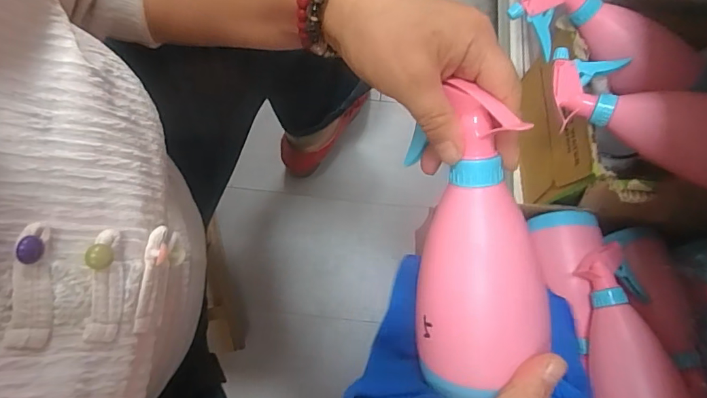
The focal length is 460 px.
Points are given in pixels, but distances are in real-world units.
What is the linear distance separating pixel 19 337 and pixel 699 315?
56.8cm

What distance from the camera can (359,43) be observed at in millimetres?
250

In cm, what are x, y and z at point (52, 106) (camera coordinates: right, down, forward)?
(-13.7, -4.2, 20.7)

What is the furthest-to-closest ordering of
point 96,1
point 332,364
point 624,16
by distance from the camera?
point 332,364 > point 624,16 > point 96,1

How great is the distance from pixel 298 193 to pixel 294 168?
0.071 m

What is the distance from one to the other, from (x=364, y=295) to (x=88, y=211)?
1.884ft

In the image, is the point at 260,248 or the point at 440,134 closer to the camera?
the point at 440,134

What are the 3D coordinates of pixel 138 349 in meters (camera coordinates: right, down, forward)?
(-0.109, 0.076, 0.237)

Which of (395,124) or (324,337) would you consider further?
(395,124)

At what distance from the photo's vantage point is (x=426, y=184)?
796mm

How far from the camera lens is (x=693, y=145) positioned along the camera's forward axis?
0.417m

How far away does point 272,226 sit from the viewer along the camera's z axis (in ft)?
2.631

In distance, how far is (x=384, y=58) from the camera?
0.808 ft

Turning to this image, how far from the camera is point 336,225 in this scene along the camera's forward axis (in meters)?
0.796

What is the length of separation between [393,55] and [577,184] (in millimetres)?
336

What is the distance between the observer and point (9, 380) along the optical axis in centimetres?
18.8

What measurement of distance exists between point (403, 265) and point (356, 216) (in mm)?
436

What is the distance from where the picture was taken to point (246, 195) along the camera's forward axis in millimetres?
815

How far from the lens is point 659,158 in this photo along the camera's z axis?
1.430 feet

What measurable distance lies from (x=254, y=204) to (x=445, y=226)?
1.854ft

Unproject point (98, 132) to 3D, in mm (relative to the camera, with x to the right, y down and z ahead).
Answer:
(-124, -33, 221)

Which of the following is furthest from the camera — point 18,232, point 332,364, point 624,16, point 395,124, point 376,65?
point 395,124

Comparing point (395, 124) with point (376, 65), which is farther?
point (395, 124)
